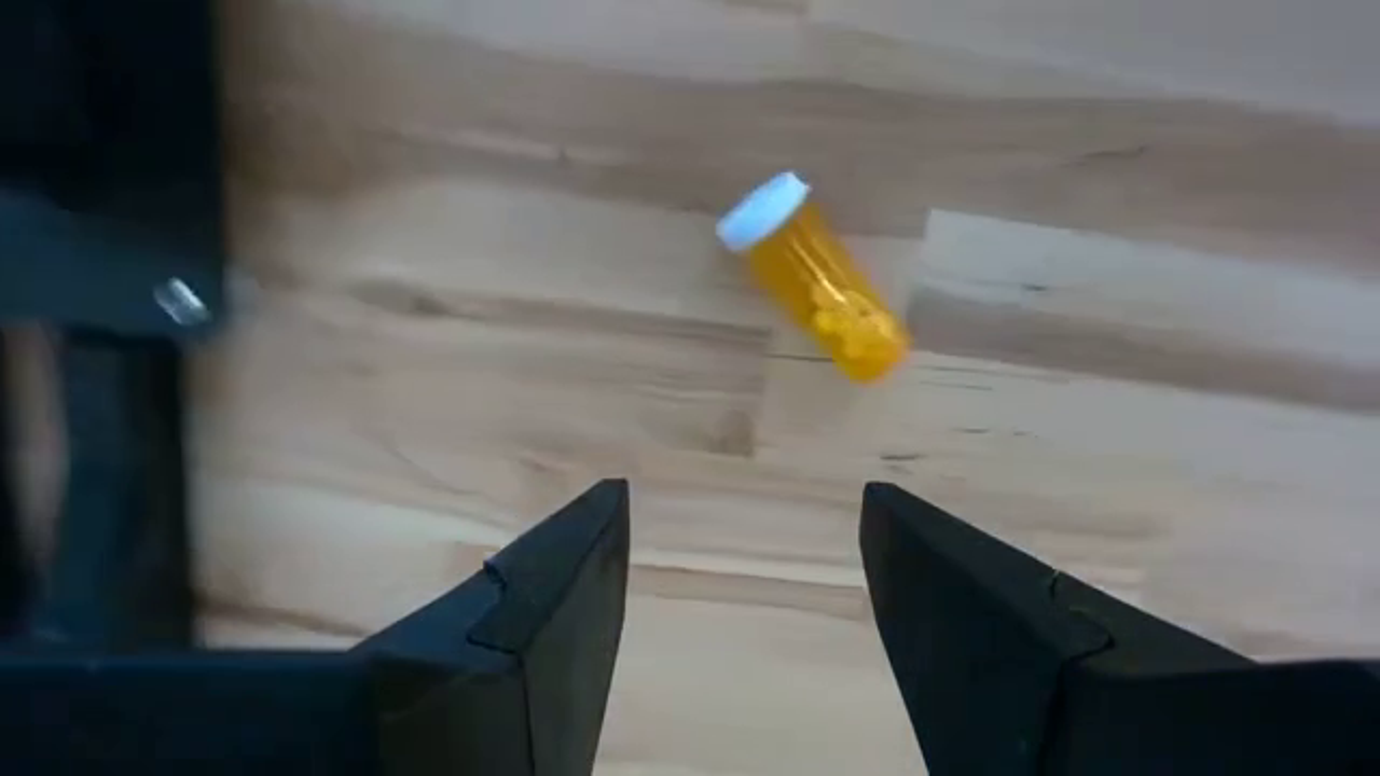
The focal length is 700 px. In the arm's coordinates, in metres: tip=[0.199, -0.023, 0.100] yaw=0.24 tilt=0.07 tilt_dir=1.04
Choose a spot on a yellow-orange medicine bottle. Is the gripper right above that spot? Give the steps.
Yellow-orange medicine bottle: pixel (773, 229)
Where the gripper would land: (709, 345)
Gap right in the picture ≈ 0.017 m
Gap up in the picture ≈ 0.036 m
Picture right, in the arm's axes = (cos(yaw), sin(yaw)) = (cos(0.24), sin(0.24)) = (0.971, 0.238)
Picture up, in the arm's axes = (-sin(yaw), cos(yaw)) = (-0.238, 0.971)
Move = gap right · picture right + gap up · picture up = 0.017 · (0.971, 0.238) + 0.036 · (-0.238, 0.971) = (0.008, 0.039) m
New position = tip + move = (0.199, -0.023) + (0.008, 0.039) = (0.207, 0.016) m
Length of the move = √(0.008² + 0.039²) = 0.040 m
Lined up (within 0.02 m)? 0.040 ≥ 0.02, so no
